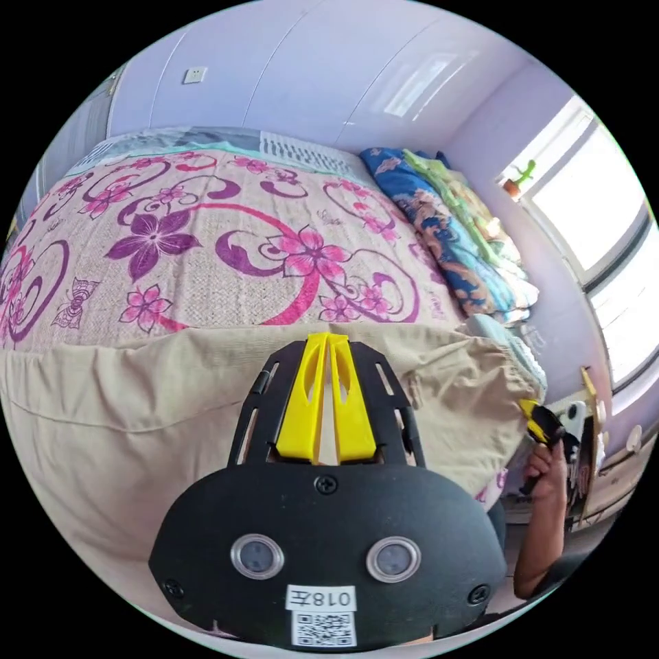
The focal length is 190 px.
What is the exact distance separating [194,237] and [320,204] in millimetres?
304

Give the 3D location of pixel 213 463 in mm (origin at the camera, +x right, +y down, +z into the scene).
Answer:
(-107, 118, 133)

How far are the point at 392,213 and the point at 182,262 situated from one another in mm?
656

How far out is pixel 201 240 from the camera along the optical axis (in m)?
0.22

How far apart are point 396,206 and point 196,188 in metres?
0.68

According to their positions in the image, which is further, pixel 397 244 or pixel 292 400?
pixel 397 244

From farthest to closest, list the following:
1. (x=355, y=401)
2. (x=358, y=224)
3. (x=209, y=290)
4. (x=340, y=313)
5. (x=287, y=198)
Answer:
(x=358, y=224) → (x=287, y=198) → (x=340, y=313) → (x=209, y=290) → (x=355, y=401)

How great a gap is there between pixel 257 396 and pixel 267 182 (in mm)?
499

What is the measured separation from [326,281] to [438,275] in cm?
39.9

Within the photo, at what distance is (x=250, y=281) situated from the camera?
0.23m

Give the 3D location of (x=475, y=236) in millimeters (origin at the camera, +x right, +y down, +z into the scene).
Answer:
(508, -346, 513)

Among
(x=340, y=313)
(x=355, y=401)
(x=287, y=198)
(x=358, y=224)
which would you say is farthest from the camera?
(x=358, y=224)

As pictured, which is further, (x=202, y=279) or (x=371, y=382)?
(x=202, y=279)

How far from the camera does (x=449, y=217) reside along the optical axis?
20.56 inches

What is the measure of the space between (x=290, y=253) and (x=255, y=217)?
0.10 metres

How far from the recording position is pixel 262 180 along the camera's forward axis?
0.36m

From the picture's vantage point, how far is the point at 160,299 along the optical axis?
0.17 m

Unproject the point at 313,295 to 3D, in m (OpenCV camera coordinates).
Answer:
(-0.025, -0.055, 0.266)

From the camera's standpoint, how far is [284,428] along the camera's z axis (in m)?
0.07

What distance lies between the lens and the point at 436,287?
0.45 m

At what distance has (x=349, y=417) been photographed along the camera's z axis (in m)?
0.07

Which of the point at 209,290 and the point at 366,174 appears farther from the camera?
the point at 366,174

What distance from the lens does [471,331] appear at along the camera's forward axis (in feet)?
1.22
